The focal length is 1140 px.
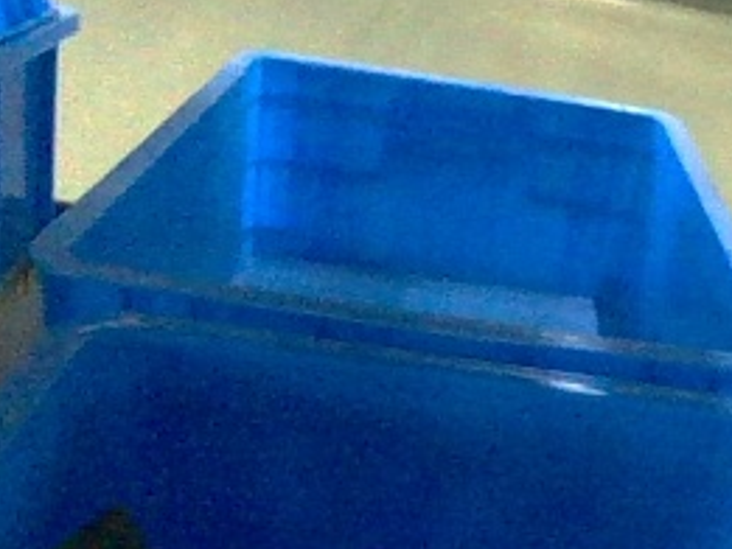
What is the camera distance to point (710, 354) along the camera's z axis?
0.448 meters

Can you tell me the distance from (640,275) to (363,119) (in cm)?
23.6

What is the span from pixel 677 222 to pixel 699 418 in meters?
0.296

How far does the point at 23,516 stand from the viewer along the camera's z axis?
370mm

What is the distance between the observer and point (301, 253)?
2.933ft

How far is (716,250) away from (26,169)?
47.5cm

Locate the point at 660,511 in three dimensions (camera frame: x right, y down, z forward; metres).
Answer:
(0.114, 0.093, 0.431)

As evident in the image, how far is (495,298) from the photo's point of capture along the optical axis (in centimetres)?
87.7

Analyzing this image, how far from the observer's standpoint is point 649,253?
76.9 cm

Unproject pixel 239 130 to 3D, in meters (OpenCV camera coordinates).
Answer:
(-0.085, -0.100, 0.817)

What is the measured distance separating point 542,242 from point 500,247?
0.107 feet

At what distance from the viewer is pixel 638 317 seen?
770 mm

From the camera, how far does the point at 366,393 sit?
0.429m

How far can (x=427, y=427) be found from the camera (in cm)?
43.1

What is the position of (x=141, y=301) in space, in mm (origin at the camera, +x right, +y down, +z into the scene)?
(-86, 11, 462)

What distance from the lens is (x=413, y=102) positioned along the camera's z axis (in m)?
0.845
